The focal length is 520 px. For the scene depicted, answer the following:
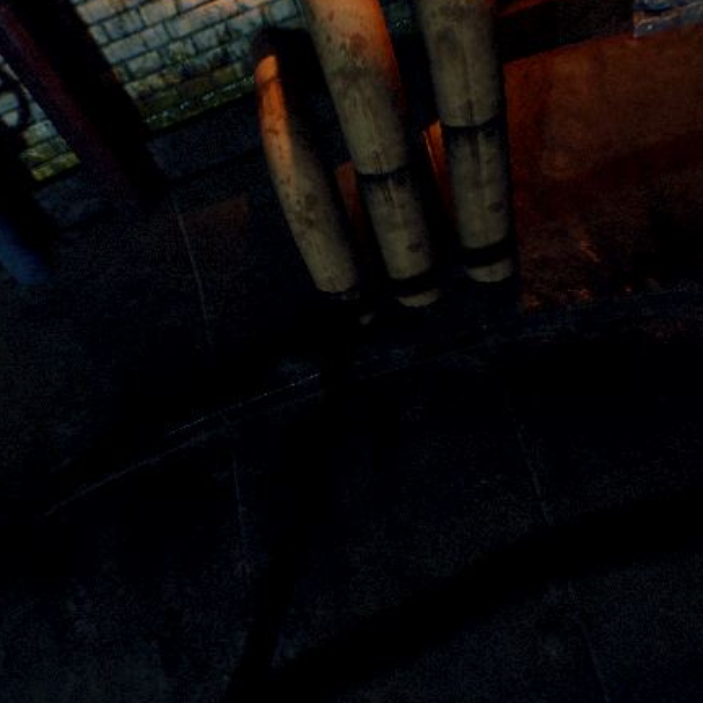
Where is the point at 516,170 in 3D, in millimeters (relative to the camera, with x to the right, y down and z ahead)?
(769, -854, 2380)

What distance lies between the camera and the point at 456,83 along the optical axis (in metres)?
1.51

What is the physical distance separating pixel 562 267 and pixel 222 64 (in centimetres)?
190

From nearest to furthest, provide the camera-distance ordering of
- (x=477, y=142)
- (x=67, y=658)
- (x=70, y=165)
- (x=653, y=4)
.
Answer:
1. (x=477, y=142)
2. (x=67, y=658)
3. (x=653, y=4)
4. (x=70, y=165)

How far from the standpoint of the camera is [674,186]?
2128 mm

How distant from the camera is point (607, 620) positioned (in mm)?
1451

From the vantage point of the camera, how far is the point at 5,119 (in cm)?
244

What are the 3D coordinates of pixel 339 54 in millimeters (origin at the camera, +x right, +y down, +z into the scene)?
(-35, -857, 1439)

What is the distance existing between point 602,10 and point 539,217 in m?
1.07

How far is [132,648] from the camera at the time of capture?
177 cm

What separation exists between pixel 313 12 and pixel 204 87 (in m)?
1.34

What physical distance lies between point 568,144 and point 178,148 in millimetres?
1941

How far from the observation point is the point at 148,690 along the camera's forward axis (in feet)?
5.50

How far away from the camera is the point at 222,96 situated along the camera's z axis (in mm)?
2616

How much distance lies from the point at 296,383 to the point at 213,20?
1.76 m

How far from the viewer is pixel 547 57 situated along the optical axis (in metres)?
2.46

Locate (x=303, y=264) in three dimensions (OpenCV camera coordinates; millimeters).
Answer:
(-231, -427, 2474)

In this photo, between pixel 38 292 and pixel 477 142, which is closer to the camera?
pixel 477 142

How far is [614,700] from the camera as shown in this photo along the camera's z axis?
1352 millimetres

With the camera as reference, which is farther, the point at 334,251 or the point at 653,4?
the point at 653,4

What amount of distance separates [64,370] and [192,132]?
135cm

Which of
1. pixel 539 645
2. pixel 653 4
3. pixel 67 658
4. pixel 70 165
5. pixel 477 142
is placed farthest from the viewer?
pixel 70 165

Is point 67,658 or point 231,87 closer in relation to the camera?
point 67,658
